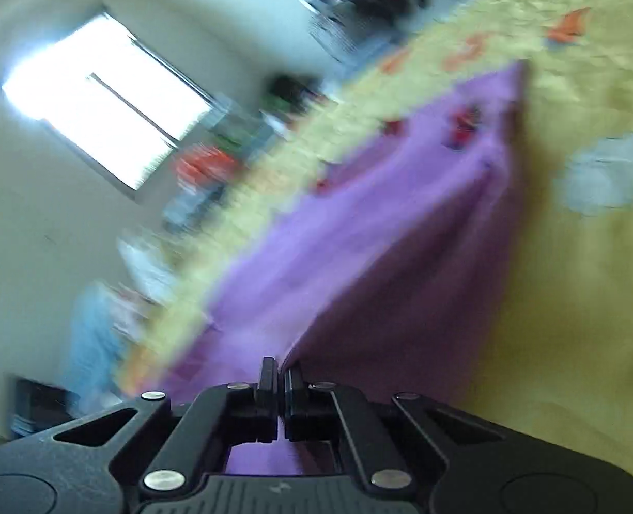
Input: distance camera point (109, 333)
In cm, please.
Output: 103.7 centimetres
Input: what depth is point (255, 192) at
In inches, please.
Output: 34.8 inches
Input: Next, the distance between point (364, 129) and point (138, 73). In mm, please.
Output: 2716 millimetres
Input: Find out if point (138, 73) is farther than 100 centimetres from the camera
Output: Yes
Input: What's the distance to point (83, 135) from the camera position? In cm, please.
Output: 222.0 centimetres
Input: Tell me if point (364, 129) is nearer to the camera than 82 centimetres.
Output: Yes
